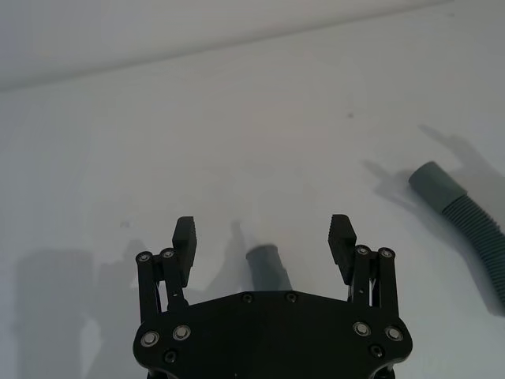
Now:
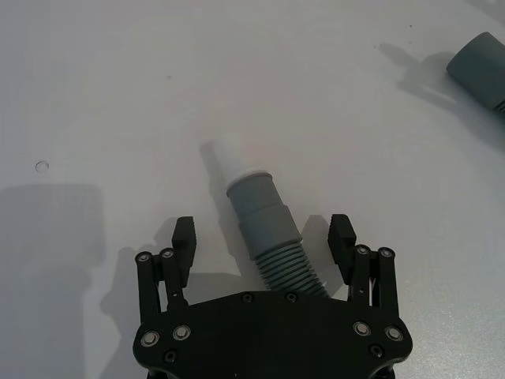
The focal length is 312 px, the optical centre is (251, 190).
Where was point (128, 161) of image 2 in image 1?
hidden
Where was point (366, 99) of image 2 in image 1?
[348, 199]
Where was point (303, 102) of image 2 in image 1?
[303, 198]
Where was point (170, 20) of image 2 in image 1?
[218, 136]
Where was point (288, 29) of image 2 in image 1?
[297, 147]
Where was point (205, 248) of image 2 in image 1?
[225, 293]
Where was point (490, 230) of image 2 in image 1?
[436, 304]
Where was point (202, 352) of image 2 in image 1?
on the gripper
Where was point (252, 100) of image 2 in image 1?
[267, 194]
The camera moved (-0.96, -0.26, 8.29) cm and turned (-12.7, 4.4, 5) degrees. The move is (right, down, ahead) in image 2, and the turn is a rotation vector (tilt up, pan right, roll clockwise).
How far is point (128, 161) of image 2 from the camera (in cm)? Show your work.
Match in image 1: hidden, so can't triangulate
Depth by eye ≈ 16.9 cm
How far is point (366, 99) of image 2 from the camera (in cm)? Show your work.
Match in image 1: (348, 199)
Lens distortion: small
Corrected for the turn = (348, 199) rotated by (12.7, -4.4, -5) degrees = (321, 122)
Parallax in x = 321 − 366 = -45 px
Pixels from centre = 321 − 251 = 70 px
Depth = (focal length × move right − pixels from centre × move ahead) ÷ parallax = (312 × (-0.96) − 70 × 8.29) ÷ (-45) = (-299.52 − 580.3) ÷ (-45) = -879.82 ÷ (-45) = 19.6 cm
